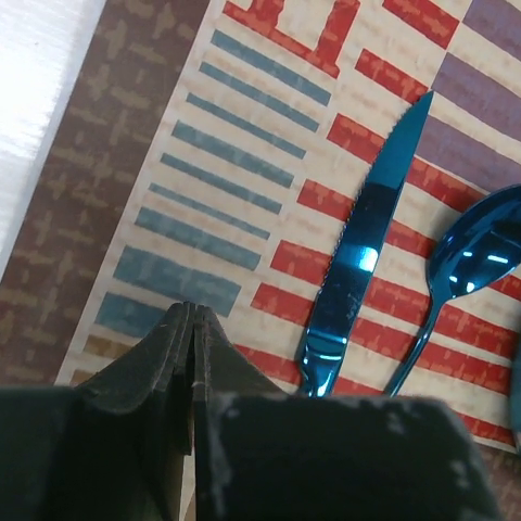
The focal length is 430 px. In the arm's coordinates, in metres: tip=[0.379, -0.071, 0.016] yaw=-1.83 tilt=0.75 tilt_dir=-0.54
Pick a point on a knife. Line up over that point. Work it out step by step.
Knife: pixel (354, 259)
Going straight down, the gripper lands at: (192, 306)
Offset right in the picture ≈ 0.063 m
Offset up in the picture ≈ 0.016 m
Picture right, in the arm's axes = (cos(yaw), sin(yaw)) = (cos(-1.83), sin(-1.83)) = (-0.256, -0.967)
Picture up, in the arm's axes = (-sin(yaw), cos(yaw)) = (0.967, -0.256)
Move = offset right × picture right + offset up × picture up = 0.063 × (-0.256, -0.967) + 0.016 × (0.967, -0.256) = (-0.001, -0.065) m
Goal = tip + move = (0.379, -0.071) + (-0.001, -0.065) = (0.378, -0.136) m
Distance to move = √((-0.001)² + (-0.065)²) = 0.065 m
Lined up to begin with (within 0.02 m)? 0.065 ≥ 0.02, so no
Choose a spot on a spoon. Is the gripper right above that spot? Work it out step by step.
Spoon: pixel (497, 233)
Going straight down, the gripper lands at: (192, 306)
Offset right in the picture ≈ 0.114 m
Offset up in the picture ≈ 0.026 m
Picture right, in the arm's axes = (cos(yaw), sin(yaw)) = (cos(-1.83), sin(-1.83)) = (-0.256, -0.967)
Picture up, in the arm's axes = (-sin(yaw), cos(yaw)) = (0.967, -0.256)
Move = offset right × picture right + offset up × picture up = 0.114 × (-0.256, -0.967) + 0.026 × (0.967, -0.256) = (-0.004, -0.117) m
Goal = tip + move = (0.379, -0.071) + (-0.004, -0.117) = (0.375, -0.188) m
Distance to move = √((-0.004)² + (-0.117)²) = 0.117 m
Lined up (within 0.02 m)? 0.117 ≥ 0.02, so no
